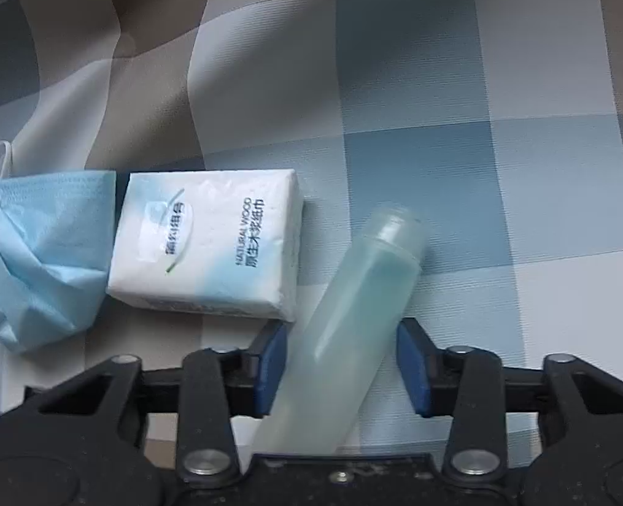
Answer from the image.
Compare the depth of point (84, 29) and the translucent squeeze bottle at (360, 300). Which is farther?
point (84, 29)
Compare the depth of point (490, 359) and the face mask at (38, 263). Which is farther?
face mask at (38, 263)
Compare the depth of point (82, 133) and the tissue pack at (210, 254). Which is farther?
point (82, 133)
Compare the depth of point (385, 138) and point (370, 4). Which is farther?
point (385, 138)
Is point (533, 3) out past 6.3 centimeters from the camera? (Y/N)
Y
